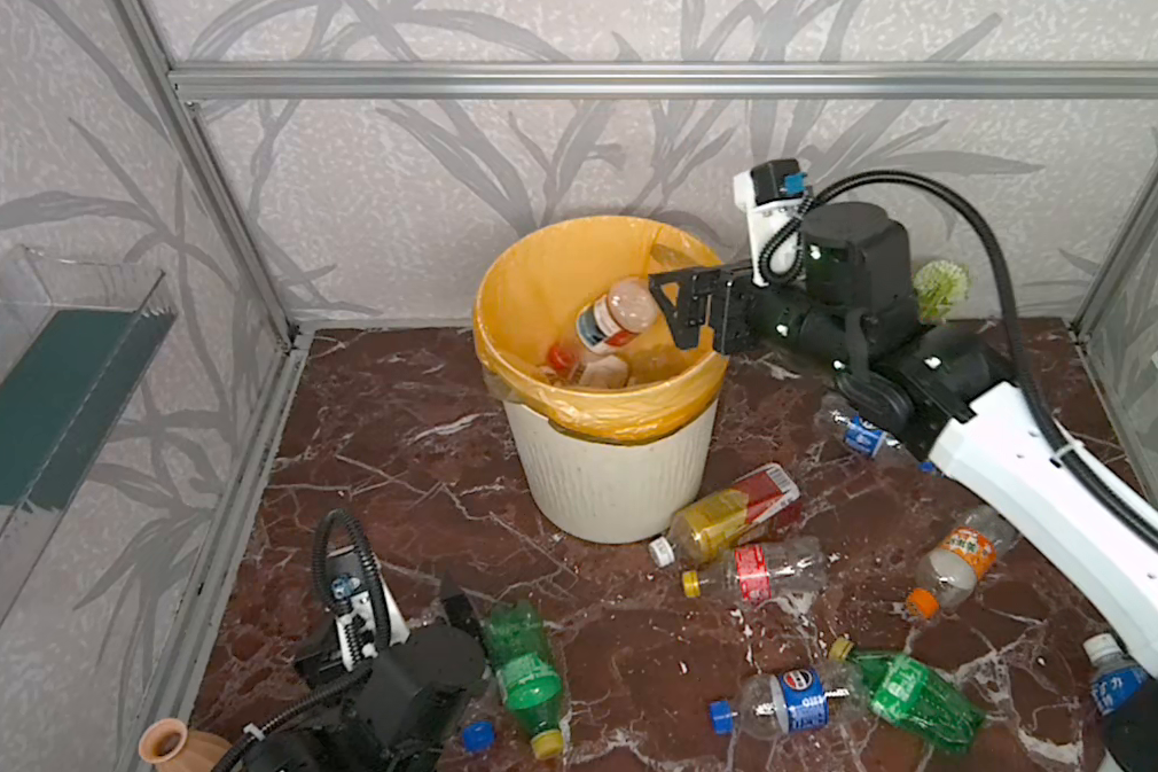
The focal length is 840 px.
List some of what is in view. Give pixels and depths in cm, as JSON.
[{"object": "green bottle yellow cap", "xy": [516, 631], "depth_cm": 87.6}, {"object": "white ribbed trash bin", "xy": [589, 489], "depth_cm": 90.3}, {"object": "green sprite bottle", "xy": [918, 700], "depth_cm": 88.0}]
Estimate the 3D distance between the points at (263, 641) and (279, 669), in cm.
3.9
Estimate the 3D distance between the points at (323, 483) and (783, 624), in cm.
58.9
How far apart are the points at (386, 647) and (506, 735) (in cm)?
36.5
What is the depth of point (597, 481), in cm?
88.4
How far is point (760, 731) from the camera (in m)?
0.854
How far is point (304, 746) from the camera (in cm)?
53.7
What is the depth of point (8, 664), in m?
0.756
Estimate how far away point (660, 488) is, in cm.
92.5
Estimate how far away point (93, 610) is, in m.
0.862
